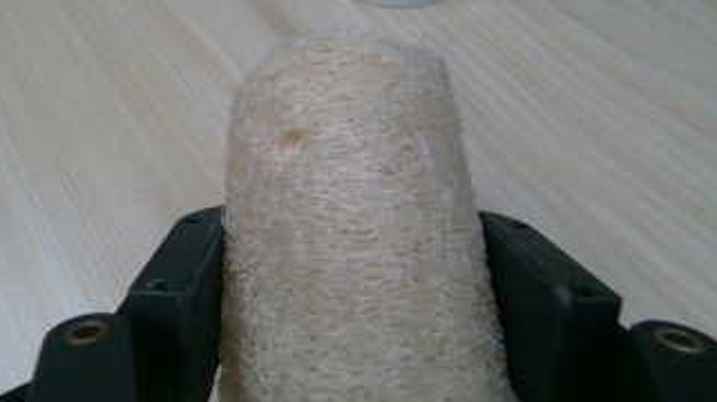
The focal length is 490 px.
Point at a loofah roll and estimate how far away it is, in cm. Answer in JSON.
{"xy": [365, 391], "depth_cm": 6.6}
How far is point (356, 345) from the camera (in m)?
0.069
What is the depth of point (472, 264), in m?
0.079
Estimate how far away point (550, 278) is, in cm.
7.0
